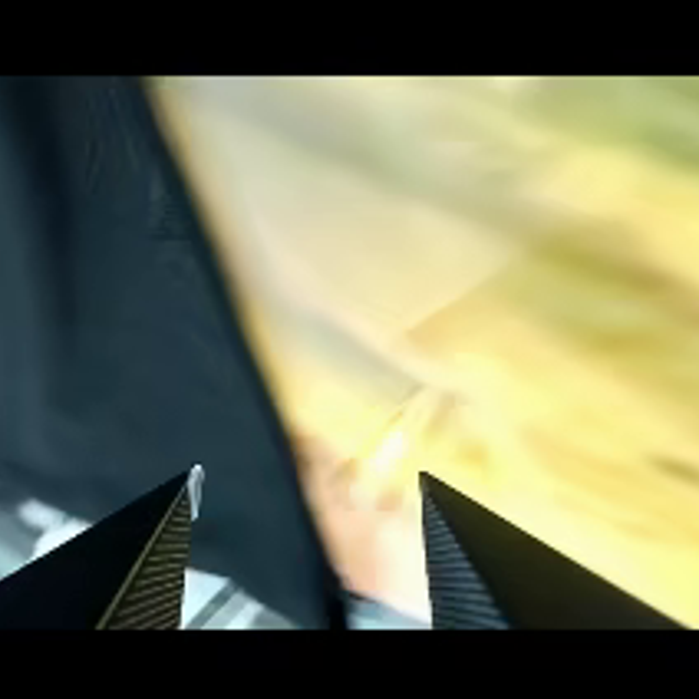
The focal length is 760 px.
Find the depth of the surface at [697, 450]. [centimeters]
The surface at [697, 450] sits about 16.9 cm away.
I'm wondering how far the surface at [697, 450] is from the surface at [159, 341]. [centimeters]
Estimated: 19.3 cm.
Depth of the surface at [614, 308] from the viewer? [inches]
The camera is 6.6 in from the surface at [614, 308].
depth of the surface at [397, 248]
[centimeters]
19.8 cm.
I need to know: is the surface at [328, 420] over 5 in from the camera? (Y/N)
Y.
